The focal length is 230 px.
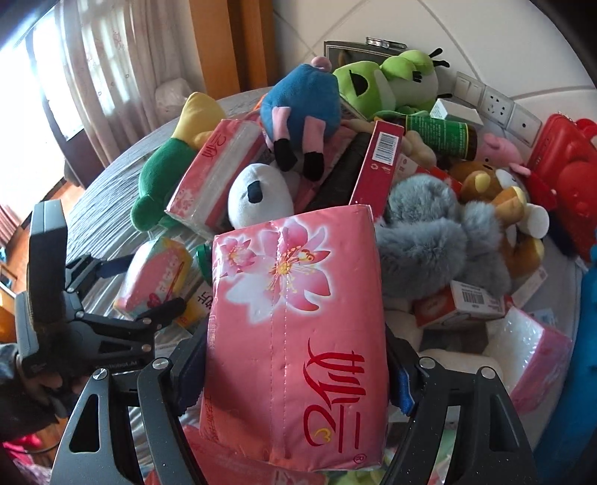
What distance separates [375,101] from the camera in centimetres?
28.3

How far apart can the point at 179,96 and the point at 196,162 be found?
128.4 centimetres

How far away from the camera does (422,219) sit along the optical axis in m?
0.14

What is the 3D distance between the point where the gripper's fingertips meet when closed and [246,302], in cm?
4.2

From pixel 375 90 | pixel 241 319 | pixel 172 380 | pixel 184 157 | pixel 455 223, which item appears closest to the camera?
pixel 172 380

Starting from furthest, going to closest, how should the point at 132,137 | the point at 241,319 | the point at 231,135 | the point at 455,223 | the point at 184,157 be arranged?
the point at 132,137, the point at 184,157, the point at 231,135, the point at 455,223, the point at 241,319

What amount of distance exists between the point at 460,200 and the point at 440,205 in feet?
0.28

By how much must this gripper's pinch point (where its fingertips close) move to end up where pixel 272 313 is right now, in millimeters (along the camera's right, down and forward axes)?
(-10, -13, -39)

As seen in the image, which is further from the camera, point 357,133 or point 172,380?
point 357,133

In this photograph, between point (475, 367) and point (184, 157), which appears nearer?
point (475, 367)

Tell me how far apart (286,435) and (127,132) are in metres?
1.71

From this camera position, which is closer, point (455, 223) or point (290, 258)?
point (290, 258)

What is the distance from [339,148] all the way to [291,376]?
222mm

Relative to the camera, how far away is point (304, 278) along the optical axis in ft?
0.30

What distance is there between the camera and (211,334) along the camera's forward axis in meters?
0.10

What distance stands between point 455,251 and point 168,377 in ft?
0.55

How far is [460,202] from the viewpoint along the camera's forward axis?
187 mm

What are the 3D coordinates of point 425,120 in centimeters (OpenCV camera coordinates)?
(16.4, -16.8, 21.8)

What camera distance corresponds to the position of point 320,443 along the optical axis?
62 mm

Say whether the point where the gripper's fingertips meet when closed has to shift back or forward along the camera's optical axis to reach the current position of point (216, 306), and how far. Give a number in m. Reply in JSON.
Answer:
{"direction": "back", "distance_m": 0.028}

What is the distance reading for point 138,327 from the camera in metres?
0.14

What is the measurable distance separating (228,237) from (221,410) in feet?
0.28

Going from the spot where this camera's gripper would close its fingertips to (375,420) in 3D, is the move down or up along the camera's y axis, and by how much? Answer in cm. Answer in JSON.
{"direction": "down", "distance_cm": 2.4}

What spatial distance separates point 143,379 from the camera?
0.202 ft

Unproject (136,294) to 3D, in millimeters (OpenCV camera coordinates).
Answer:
(-127, 32, 152)

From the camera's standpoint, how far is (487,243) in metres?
0.13

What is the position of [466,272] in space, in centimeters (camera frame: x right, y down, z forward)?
(12.2, 1.3, 13.0)
